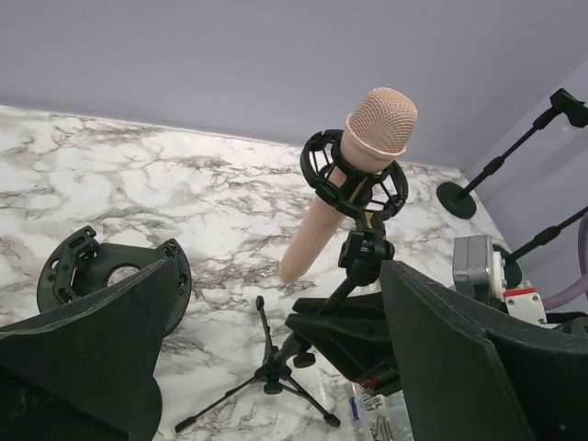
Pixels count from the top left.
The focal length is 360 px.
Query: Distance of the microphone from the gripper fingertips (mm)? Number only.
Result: 151
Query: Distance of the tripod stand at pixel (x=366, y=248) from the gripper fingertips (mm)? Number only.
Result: 109
